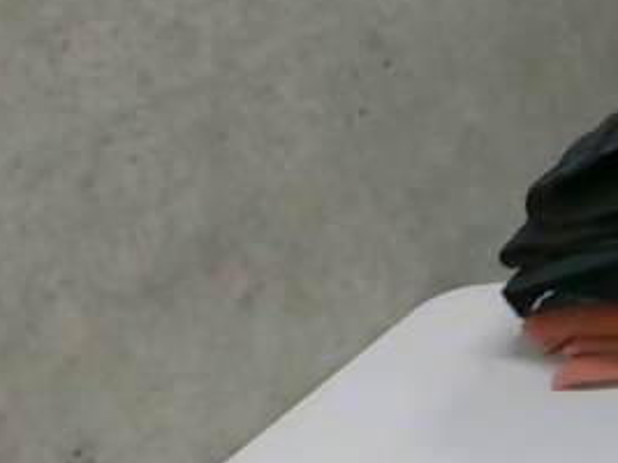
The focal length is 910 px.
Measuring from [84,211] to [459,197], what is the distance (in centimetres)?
47.7

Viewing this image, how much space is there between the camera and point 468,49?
1.093 meters

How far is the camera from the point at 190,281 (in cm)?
78.3

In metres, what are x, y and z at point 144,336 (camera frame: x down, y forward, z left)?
(0.084, 0.745, 0.133)

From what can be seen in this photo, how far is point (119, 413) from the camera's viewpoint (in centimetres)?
72.3

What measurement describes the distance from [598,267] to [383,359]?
289mm

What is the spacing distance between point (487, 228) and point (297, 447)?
429mm

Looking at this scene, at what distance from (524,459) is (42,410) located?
34.4cm

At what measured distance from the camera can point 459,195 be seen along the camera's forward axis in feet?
3.430

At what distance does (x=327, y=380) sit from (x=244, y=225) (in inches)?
6.52

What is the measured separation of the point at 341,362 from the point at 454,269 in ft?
0.668

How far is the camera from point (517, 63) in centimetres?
116.3

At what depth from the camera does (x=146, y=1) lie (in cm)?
78.3

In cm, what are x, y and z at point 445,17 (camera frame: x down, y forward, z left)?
(-25.7, 107.3, -16.3)

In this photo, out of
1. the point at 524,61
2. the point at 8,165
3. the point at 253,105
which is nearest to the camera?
the point at 8,165

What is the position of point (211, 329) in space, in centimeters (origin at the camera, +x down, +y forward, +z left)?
(8.3, 79.0, 8.4)

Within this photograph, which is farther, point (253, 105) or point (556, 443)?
point (253, 105)

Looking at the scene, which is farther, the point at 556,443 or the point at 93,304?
the point at 93,304

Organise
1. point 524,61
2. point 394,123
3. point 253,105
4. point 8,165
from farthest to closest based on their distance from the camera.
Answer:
1. point 524,61
2. point 394,123
3. point 253,105
4. point 8,165

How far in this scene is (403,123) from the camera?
0.995 metres

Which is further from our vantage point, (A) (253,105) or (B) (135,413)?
(A) (253,105)

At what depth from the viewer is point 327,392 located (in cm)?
83.7

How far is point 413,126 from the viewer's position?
1.007 m
